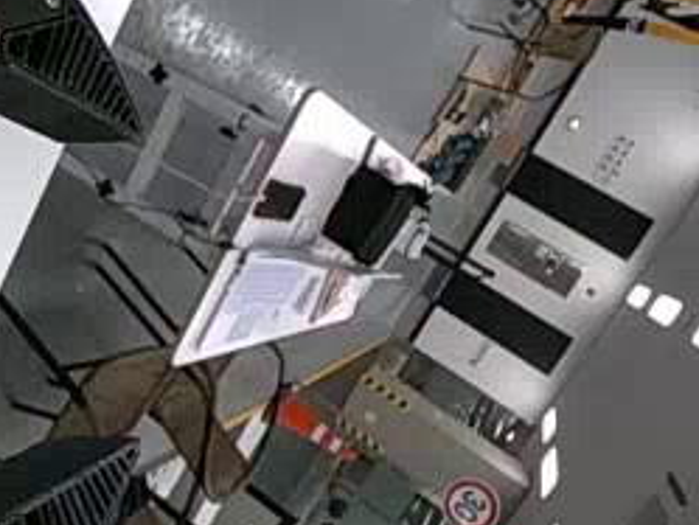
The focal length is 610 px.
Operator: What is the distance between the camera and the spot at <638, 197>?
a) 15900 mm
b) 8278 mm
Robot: b
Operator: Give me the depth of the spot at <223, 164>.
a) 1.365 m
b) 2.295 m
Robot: b
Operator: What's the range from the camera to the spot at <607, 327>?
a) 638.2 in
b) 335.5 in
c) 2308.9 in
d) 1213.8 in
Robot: b
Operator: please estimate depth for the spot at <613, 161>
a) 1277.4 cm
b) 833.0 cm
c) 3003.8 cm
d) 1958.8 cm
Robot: b
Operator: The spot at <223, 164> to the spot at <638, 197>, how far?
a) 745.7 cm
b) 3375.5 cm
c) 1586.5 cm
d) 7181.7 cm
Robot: a
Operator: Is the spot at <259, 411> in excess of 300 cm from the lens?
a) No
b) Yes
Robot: b
